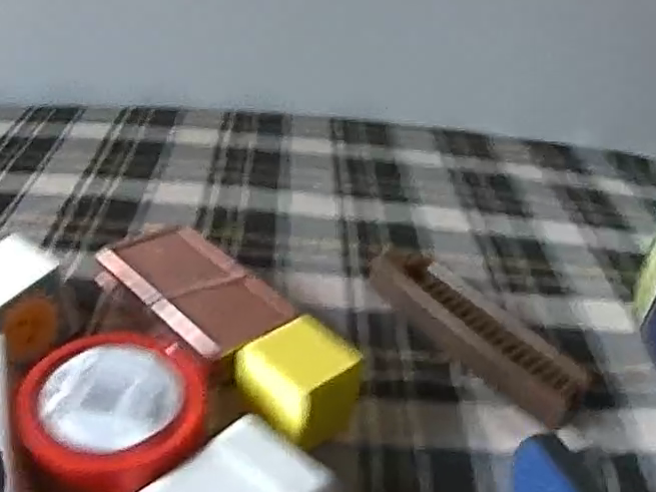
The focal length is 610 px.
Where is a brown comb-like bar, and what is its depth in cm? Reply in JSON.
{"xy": [479, 348], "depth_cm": 21.1}
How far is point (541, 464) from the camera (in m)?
0.094
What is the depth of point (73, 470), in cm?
14.9
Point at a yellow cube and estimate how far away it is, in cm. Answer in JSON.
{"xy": [298, 383], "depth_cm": 17.2}
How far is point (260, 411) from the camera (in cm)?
18.9
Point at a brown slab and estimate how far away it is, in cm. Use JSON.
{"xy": [193, 293], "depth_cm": 21.8}
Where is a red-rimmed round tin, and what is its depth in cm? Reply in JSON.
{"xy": [113, 418], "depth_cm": 16.4}
